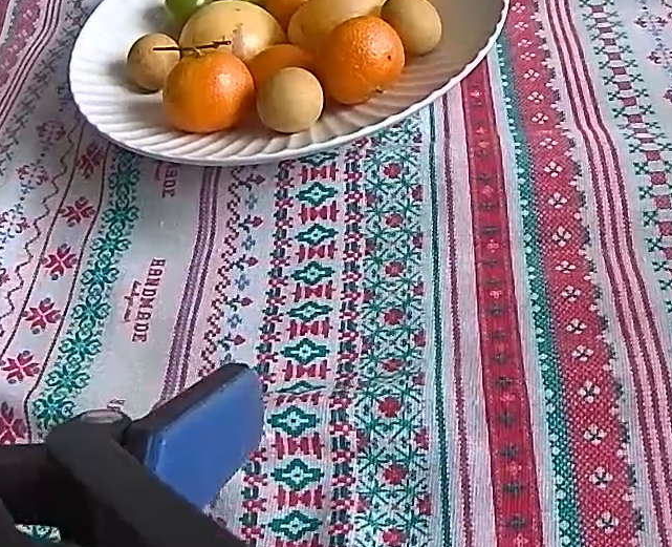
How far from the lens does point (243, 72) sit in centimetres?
31.6

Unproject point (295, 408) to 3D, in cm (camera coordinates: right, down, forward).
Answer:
(-1.4, 4.4, 25.2)

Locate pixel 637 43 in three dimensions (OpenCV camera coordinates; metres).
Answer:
(0.144, -0.110, 0.345)

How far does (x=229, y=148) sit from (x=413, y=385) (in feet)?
0.392

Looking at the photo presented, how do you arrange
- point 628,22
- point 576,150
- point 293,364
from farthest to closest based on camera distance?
point 628,22
point 576,150
point 293,364

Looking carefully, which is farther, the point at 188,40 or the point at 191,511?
the point at 188,40

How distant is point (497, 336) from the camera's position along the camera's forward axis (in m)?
0.263

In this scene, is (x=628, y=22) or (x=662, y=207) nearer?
(x=662, y=207)

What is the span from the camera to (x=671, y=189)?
11.08 inches

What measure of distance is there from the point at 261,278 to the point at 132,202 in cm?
7.9

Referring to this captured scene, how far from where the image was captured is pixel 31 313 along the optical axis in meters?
0.312

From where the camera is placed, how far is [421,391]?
248 mm

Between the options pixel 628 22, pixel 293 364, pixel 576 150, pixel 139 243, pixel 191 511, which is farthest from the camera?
pixel 628 22

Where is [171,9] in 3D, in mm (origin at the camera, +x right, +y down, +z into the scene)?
(-86, -128, 371)

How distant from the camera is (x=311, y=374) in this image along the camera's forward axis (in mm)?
270

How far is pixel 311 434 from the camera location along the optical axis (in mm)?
248

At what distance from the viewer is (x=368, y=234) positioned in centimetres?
30.3

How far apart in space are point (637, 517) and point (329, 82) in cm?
20.3

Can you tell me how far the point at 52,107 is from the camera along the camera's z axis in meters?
0.384

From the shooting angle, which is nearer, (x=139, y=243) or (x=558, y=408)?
(x=558, y=408)

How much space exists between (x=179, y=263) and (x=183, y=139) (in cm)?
5.0

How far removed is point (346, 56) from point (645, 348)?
0.528 ft

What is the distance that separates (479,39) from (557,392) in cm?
15.5
